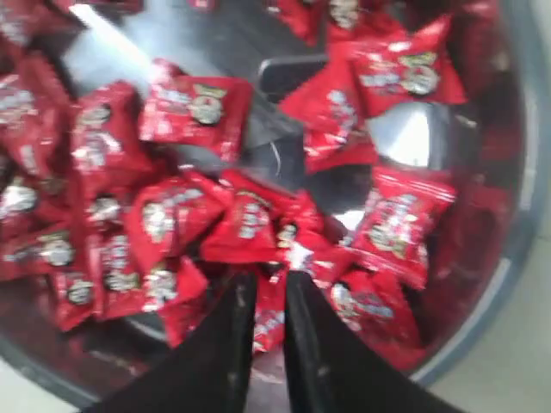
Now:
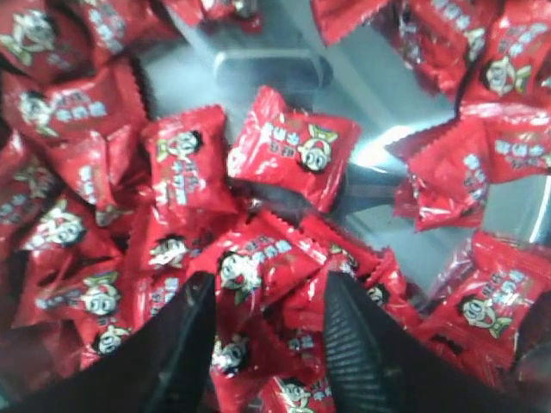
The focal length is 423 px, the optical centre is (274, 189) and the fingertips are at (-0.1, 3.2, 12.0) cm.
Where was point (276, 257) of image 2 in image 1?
[187, 202]
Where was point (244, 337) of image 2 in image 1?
[171, 272]
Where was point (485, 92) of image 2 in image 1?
[339, 31]
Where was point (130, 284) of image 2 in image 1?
[81, 240]
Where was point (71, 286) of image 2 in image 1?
[30, 243]
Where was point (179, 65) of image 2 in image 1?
[87, 49]
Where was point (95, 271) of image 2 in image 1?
[48, 230]
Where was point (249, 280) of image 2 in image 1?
[164, 222]
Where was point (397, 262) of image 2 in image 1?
[313, 201]
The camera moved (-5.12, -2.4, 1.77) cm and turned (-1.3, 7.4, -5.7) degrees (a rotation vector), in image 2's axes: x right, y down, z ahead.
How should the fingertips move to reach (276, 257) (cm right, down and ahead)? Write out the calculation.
Same point in image 1: (187, 202)
Lens distortion: small
Without the rotation = (187, 202) rotated by (1.3, -7.4, 5.7) degrees = (128, 181)
Parallax in x = 128 - 276 = -148 px
Pixels from centre = 128 - 274 = -146 px
Depth = (focal length · move right - pixels from centre · move ahead) / parallax = (423 · (-5.12) - (-146) · 1.77) / (-148) = (-2165.76 - (-258.42)) / (-148) = -1907.34 / (-148) = 12.9 cm
Right of the camera = (x - centre x) · depth / focal length = (276 - 274) · 12.9 / 423 = 0.1 cm
Down from the camera = (y - centre y) · depth / focal length = (257 - 189) · 12.9 / 423 = 2.1 cm
Offset = (right, down, depth) - fingertips = (0.1, 2.1, 12.9) - (-0.1, 3.2, 12.0) = (0.2, -1.1, 0.9) cm
Between the fingers? maybe
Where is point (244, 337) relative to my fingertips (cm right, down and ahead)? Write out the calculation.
Same point in image 1: (171, 272)
Lens distortion: small
Without the rotation = (171, 272) rotated by (1.3, -7.4, 5.7) degrees = (104, 252)
Parallax in x = 104 - 244 = -140 px
Pixels from centre = 104 - 274 = -170 px
Depth = (focal length · move right - pixels from centre · move ahead) / parallax = (423 · (-5.12) - (-170) · 1.77) / (-140) = (-2165.76 - (-300.9)) / (-140) = -1864.86 / (-140) = 13.3 cm
Right of the camera = (x - centre x) · depth / focal length = (244 - 274) · 13.3 / 423 = -0.9 cm
Down from the camera = (y - centre y) · depth / focal length = (337 - 189) · 13.3 / 423 = 4.7 cm
Offset = (right, down, depth) - fingertips = (-0.9, 4.7, 13.3) - (-0.1, 3.2, 12.0) = (-0.8, 1.5, 1.3) cm
Between the fingers? no
